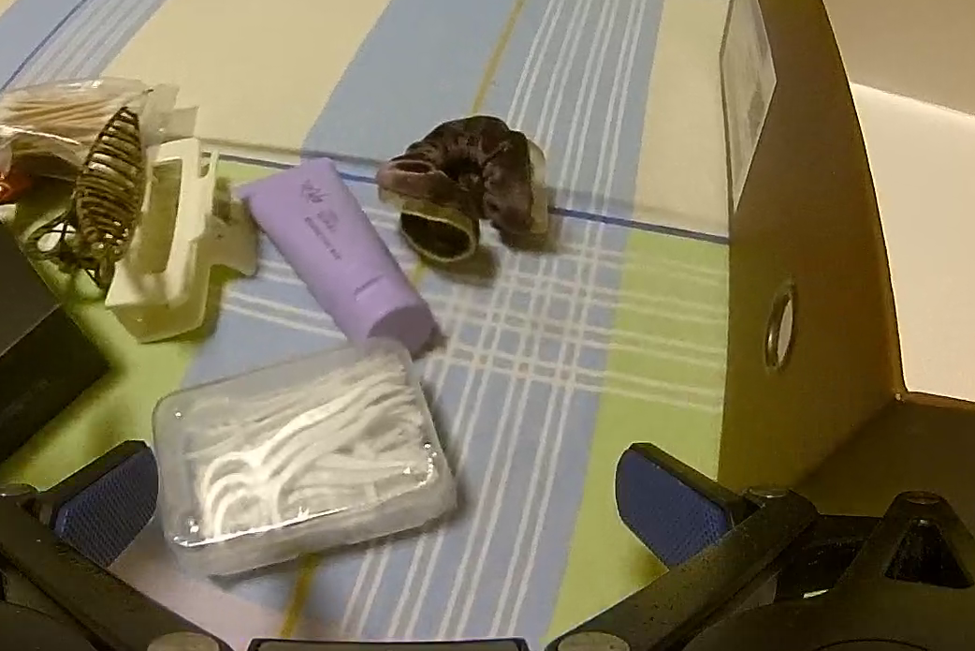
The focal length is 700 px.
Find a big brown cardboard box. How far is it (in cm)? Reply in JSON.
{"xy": [811, 195], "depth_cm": 15.0}
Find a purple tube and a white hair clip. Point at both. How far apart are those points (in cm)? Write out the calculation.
Purple tube: pixel (343, 256), depth ≈ 24.1 cm
White hair clip: pixel (170, 246), depth ≈ 25.2 cm
Difference in the image plane ≈ 6.6 cm
Depth difference = 25.2 − 24.1 = 1.1 cm
Straight-line distance = √(difference in the image plane² + depth difference²) = √(6.6² + 1.1²) = 6.7 cm
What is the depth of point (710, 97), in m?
0.29
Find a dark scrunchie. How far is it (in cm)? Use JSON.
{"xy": [465, 195], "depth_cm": 23.9}
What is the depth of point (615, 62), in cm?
31.5
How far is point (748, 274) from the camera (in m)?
0.21
